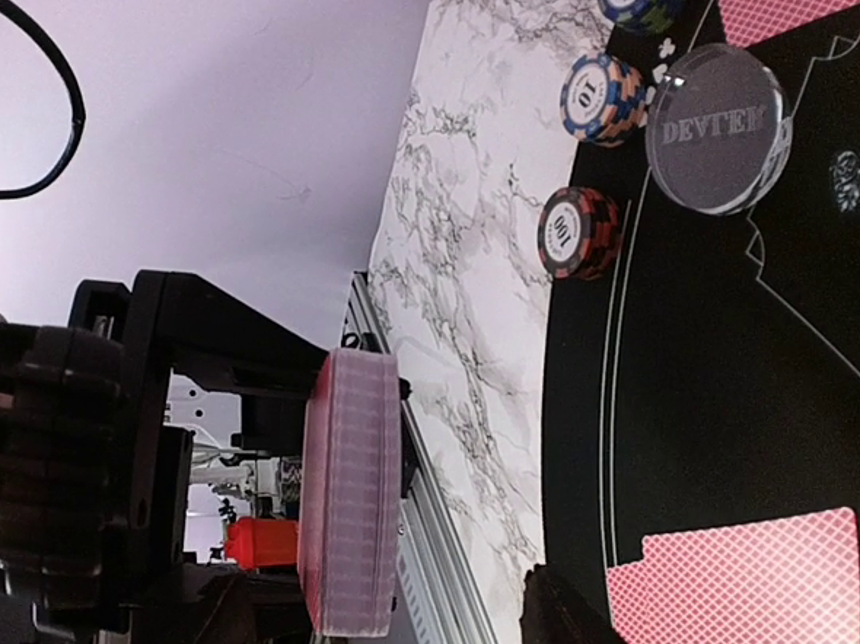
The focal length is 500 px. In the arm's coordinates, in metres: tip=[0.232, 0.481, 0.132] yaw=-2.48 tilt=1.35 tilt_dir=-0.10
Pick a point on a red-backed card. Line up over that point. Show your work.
Red-backed card: at (754, 602)
Where the gripper would land: (389, 597)
Offset right in the image ≈ 0.008 m
Offset up in the image ≈ -0.024 m
Image right, in the arm's axes = (cos(yaw), sin(yaw)) = (cos(-2.48), sin(-2.48)) = (-0.789, -0.614)
Image up, in the arm's axes = (-sin(yaw), cos(yaw)) = (0.614, -0.789)
Move = offset right × image right + offset up × image up = 0.008 × (-0.789, -0.614) + (-0.024) × (0.614, -0.789) = (-0.021, 0.014) m
Target = tip + move = (0.232, 0.481) + (-0.021, 0.014) = (0.211, 0.495) m
Length of the move = √((-0.021)² + 0.014²) = 0.025 m
Lined up before the move (within 0.02 m)? 0.025 ≥ 0.02, so no
